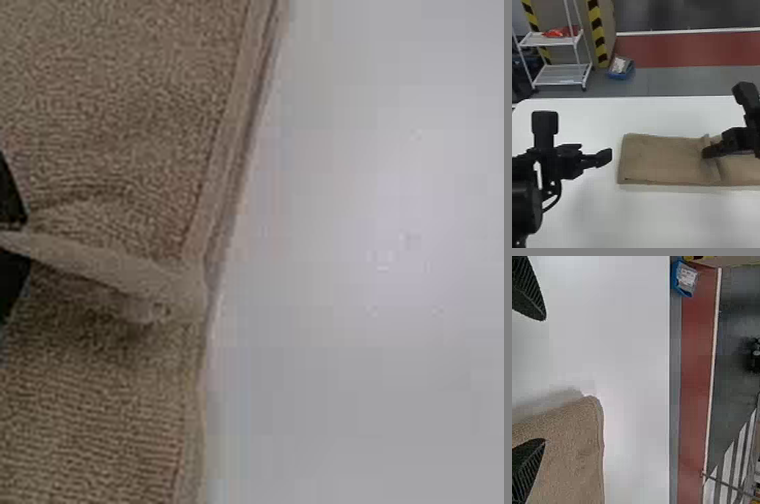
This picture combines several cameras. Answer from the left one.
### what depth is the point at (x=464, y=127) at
I'd say 31.2 centimeters.

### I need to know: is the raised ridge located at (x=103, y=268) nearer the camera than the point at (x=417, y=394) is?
yes

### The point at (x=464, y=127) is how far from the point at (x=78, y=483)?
Roughly 24.7 centimeters.

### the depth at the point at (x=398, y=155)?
It's 28.8 centimeters away.

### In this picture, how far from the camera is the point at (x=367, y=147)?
I'd estimate 28.2 centimeters.

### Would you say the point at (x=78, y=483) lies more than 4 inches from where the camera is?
yes

